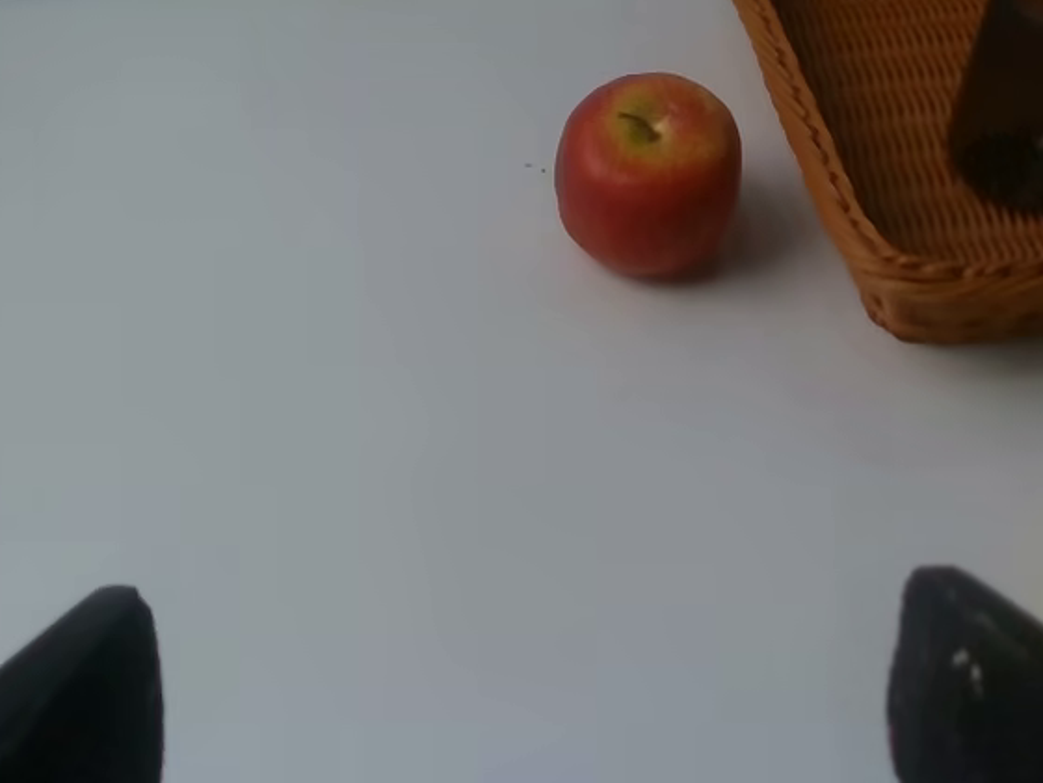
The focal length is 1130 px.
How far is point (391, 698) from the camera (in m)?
0.383
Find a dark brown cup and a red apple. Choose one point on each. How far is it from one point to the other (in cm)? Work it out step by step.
Dark brown cup: pixel (1019, 66), depth ≈ 46.0 cm
Red apple: pixel (647, 172), depth ≈ 45.5 cm
Difference in the image plane ≈ 15.6 cm
Depth difference = 46.0 - 45.5 = 0.5 cm
Total distance = √(difference in the image plane² + depth difference²) = √(15.6² + 0.5²) = 15.6 cm
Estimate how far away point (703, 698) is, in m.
0.381
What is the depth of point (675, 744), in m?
0.371
